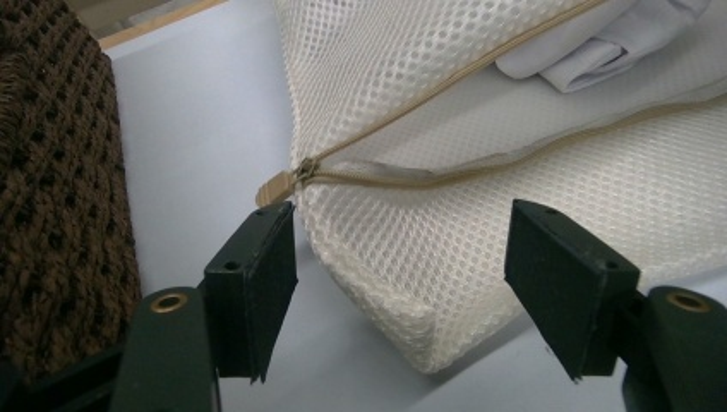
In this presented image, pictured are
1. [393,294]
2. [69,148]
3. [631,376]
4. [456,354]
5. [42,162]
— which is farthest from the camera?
[69,148]

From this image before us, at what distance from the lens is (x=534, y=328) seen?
11.6 cm

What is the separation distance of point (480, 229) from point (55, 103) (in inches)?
7.70

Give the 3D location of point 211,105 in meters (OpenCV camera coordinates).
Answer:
(-0.096, -0.063, 0.233)

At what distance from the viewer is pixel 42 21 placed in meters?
0.206

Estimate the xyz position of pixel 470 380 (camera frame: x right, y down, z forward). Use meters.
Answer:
(0.033, 0.054, 0.115)

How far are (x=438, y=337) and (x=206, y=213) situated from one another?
0.122m

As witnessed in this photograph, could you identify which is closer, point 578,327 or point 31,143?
point 578,327

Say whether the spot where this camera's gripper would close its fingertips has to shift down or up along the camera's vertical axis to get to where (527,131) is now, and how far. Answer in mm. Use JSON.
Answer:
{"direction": "up", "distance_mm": 41}

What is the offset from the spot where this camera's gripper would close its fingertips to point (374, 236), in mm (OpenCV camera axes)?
(-6, 2, 3)

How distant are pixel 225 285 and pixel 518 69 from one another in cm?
17.6

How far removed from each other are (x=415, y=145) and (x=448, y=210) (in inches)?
1.60

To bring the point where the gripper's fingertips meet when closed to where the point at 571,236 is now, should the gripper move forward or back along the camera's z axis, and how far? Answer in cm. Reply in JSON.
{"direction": "back", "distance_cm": 3.7}

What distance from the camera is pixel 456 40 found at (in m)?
0.118

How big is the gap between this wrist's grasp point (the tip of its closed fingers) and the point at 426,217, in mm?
33

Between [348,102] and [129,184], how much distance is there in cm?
15.2

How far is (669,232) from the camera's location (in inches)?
4.82

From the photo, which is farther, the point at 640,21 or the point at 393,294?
the point at 640,21

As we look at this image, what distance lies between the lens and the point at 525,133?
0.168 m

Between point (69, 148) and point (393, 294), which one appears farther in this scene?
point (69, 148)

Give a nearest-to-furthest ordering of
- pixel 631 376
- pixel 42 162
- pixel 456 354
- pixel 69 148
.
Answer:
pixel 631 376 < pixel 456 354 < pixel 42 162 < pixel 69 148

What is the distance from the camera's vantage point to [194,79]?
0.256 meters

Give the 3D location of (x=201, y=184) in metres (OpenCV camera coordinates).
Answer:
(-0.084, -0.011, 0.191)

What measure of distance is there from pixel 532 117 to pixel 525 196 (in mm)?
50

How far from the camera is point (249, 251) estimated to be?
0.075 m

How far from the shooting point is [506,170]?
0.515 ft

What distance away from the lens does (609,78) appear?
0.179 m
